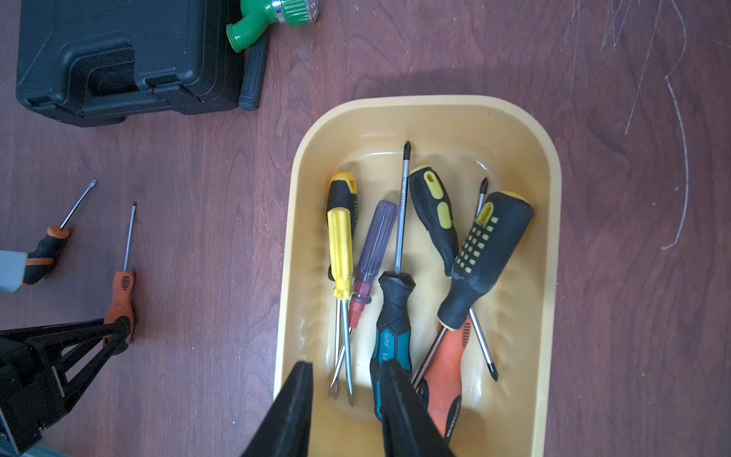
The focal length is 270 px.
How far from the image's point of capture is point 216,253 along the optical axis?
0.880 feet

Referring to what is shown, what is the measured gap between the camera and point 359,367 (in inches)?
9.29

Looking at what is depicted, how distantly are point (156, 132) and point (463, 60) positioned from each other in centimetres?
32.7

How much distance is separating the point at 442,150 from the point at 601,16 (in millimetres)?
151

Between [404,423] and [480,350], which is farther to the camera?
[480,350]

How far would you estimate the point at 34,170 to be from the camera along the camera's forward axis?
1.038 feet

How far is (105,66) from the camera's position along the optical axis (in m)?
0.25

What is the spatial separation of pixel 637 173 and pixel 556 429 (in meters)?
0.19

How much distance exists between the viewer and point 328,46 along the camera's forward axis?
25.2 centimetres

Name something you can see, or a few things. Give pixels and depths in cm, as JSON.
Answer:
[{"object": "storage box", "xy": [551, 239], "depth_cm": 15.6}]

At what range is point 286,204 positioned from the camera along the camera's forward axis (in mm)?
256

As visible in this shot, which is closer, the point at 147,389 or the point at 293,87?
the point at 293,87

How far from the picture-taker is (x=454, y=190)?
0.742 feet

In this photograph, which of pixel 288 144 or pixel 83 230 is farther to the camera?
pixel 83 230

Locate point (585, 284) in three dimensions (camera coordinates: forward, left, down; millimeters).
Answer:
(214, -166, 39)

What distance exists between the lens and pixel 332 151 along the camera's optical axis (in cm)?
21.1

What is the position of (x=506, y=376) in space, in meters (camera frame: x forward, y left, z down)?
(0.195, -0.099, 0.097)

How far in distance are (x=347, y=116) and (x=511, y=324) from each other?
179 mm
